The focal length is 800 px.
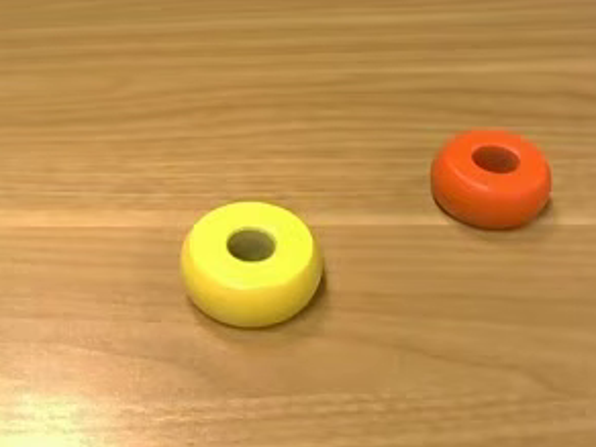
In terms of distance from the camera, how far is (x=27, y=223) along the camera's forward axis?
303 mm

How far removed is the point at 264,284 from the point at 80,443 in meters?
0.077

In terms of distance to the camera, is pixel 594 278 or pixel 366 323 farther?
pixel 594 278

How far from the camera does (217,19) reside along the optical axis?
1.408ft

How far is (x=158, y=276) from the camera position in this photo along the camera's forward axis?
287mm

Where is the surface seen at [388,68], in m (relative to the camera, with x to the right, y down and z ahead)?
(0.042, -0.074, 0.399)

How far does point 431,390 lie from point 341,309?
1.66 inches

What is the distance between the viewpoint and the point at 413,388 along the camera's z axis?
25.8 cm

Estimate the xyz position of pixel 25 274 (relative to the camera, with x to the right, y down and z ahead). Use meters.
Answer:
(-0.100, 0.019, 0.282)

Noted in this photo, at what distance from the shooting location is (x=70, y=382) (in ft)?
0.817

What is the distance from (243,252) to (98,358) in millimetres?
63

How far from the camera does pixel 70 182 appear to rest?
323mm

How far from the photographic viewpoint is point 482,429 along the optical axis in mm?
249

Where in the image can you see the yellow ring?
(254, 268)

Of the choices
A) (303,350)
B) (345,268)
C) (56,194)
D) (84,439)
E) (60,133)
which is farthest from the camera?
(60,133)

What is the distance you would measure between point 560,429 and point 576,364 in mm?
27

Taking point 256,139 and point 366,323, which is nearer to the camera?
point 366,323

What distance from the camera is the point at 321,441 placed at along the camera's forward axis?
241 millimetres
